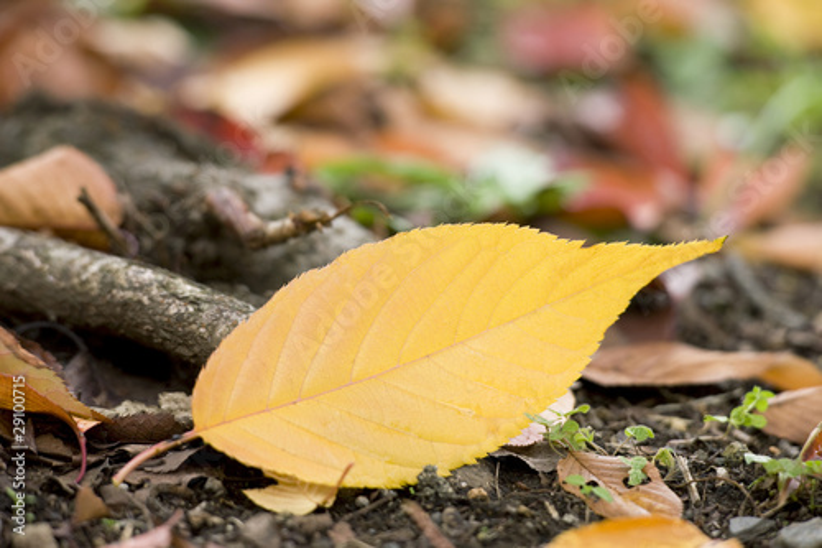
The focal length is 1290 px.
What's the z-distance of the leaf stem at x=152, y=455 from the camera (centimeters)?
22.3 cm

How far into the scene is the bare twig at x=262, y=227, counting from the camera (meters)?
0.271 m

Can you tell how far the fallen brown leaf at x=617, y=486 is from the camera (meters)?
0.232 m

